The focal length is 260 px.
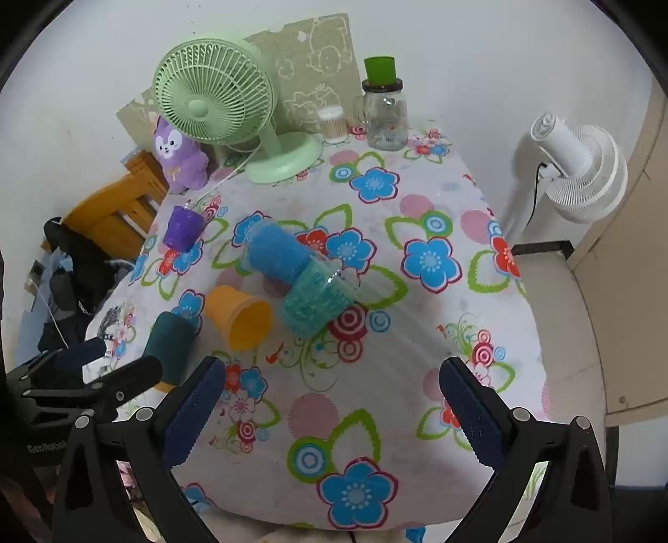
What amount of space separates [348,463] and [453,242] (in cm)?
30.6

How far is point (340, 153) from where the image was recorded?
1.539 ft

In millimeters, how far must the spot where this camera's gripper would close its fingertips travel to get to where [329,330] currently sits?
176

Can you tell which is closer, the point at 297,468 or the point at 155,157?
the point at 297,468

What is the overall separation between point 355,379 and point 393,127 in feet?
1.366

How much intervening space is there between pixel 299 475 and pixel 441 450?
157mm

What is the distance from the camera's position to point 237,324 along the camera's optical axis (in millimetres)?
300

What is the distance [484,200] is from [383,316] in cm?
26.0

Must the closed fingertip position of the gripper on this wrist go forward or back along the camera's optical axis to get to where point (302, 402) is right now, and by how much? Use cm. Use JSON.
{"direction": "forward", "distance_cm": 14.1}

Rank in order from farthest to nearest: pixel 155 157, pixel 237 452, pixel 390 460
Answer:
pixel 155 157
pixel 237 452
pixel 390 460

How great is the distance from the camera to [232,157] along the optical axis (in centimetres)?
56.5

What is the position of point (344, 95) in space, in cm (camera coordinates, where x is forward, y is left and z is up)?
(45.6, -2.8, 42.0)

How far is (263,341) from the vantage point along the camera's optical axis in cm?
31.5

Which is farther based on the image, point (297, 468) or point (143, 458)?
point (297, 468)

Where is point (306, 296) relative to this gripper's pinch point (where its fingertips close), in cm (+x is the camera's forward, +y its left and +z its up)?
(13.5, 2.8, 2.6)

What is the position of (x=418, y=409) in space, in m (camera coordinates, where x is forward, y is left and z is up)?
(0.240, -0.092, -0.131)

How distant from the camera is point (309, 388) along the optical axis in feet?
0.905

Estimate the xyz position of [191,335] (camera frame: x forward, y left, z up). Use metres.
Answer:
(0.323, 0.201, -0.071)

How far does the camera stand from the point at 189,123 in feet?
0.993

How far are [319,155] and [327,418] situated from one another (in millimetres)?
467

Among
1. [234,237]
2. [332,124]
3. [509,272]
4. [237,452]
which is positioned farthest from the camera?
[332,124]

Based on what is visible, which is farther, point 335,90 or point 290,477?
point 335,90

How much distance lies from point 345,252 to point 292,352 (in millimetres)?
152

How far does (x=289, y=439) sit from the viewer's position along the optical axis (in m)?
0.251

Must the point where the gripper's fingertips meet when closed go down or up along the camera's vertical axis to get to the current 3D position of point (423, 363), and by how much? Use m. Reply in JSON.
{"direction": "down", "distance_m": 0.049}

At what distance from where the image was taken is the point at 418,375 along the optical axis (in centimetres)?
25.7

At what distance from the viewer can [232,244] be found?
409 mm
